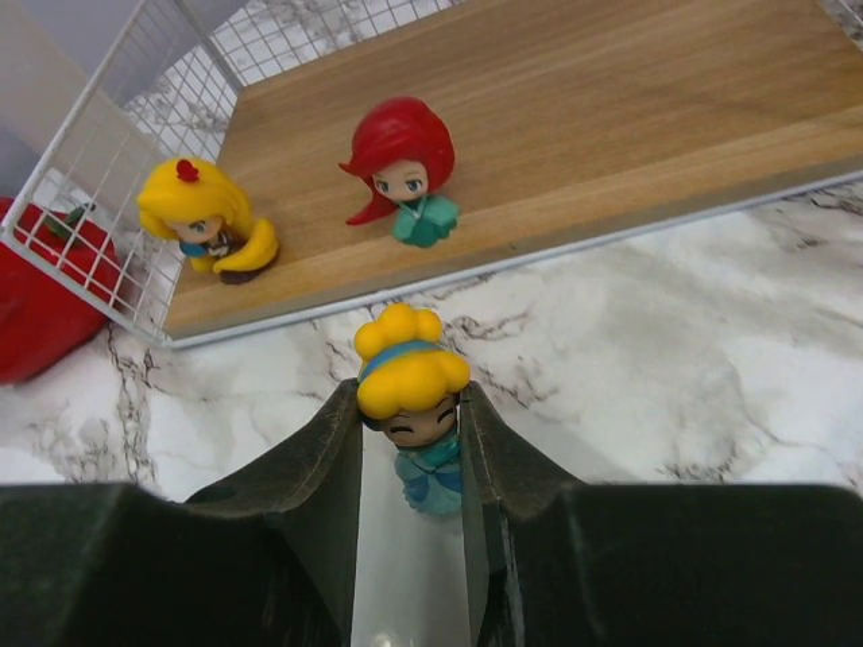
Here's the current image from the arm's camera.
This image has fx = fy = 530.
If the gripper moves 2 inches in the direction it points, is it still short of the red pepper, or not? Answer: yes
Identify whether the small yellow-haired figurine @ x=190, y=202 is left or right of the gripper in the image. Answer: left
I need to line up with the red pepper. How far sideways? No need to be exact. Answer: 7 inches to the left
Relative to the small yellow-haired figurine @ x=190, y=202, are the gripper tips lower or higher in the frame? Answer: lower
